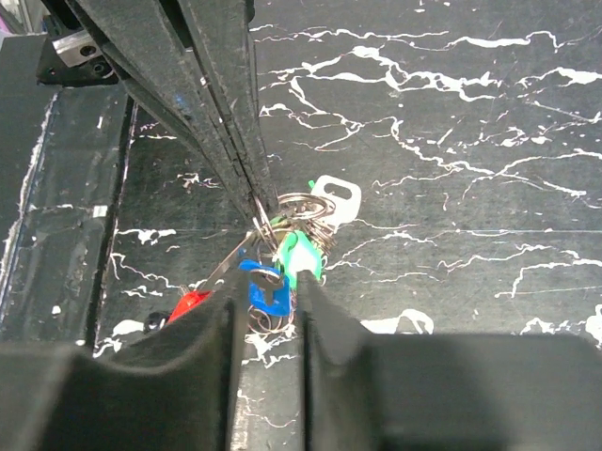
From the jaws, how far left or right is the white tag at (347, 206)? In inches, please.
It comes to 1.9 in right.
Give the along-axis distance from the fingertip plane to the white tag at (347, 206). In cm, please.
The white tag at (347, 206) is 11.2 cm ahead.
